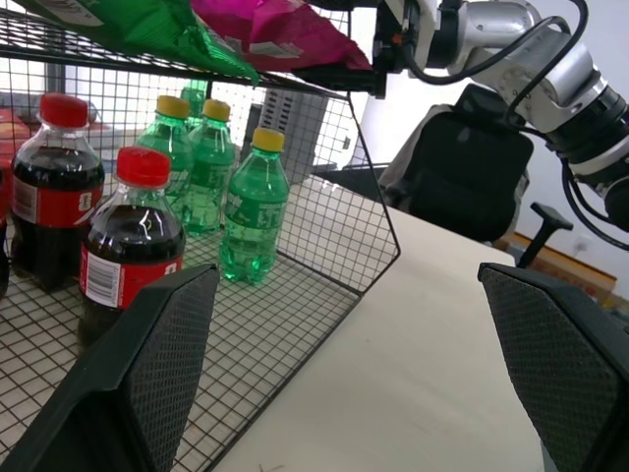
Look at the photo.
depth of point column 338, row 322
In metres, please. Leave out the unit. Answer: 0.389
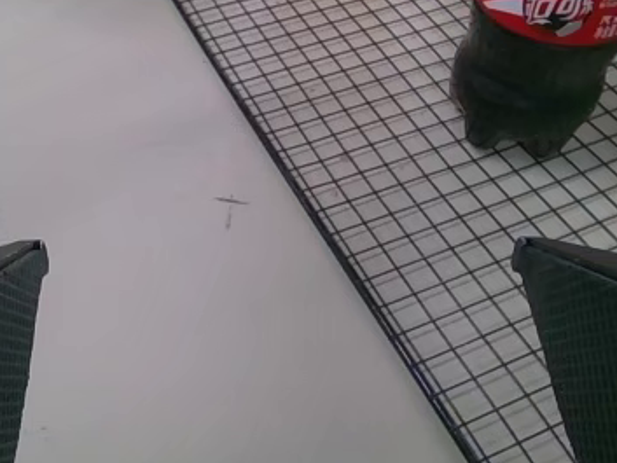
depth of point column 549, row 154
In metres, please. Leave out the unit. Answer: 0.316
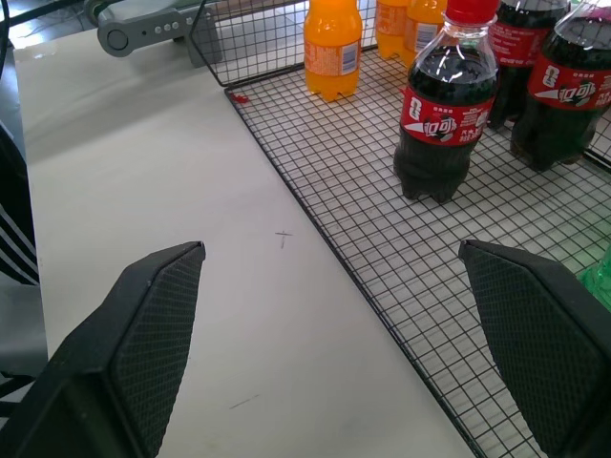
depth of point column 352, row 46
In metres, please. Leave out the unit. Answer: 0.387
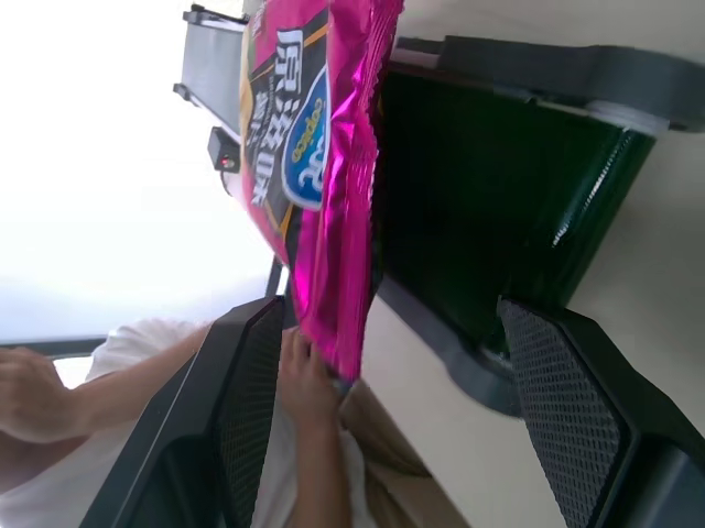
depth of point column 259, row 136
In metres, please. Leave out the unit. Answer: 0.191
